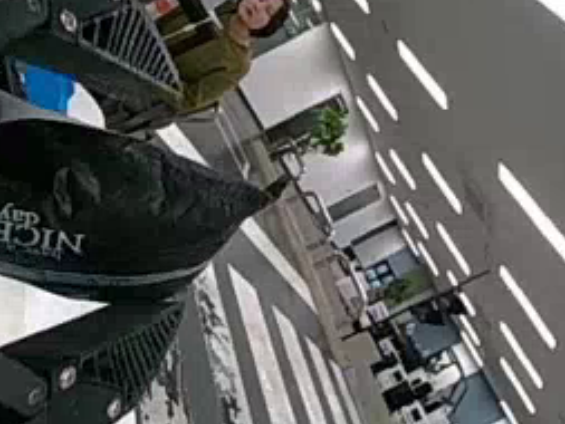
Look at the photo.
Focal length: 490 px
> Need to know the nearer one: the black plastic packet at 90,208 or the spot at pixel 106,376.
The spot at pixel 106,376
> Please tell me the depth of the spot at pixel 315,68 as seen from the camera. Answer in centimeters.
Approximately 772.0 centimeters
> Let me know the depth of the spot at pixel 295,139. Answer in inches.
Approximately 295.5 inches
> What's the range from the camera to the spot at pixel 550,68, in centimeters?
Approximately 319.0 centimeters
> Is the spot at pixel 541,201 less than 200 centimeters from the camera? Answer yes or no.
No
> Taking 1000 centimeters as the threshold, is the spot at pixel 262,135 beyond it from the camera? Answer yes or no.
No
